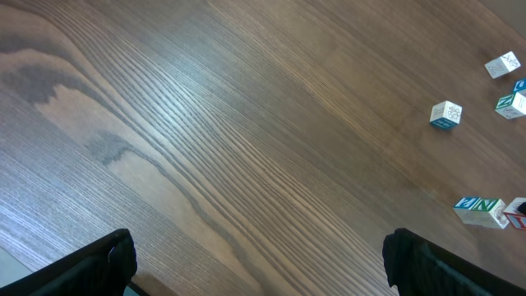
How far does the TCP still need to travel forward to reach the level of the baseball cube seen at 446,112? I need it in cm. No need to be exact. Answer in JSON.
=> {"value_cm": 33}
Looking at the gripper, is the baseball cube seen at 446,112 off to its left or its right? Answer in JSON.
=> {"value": "right"}
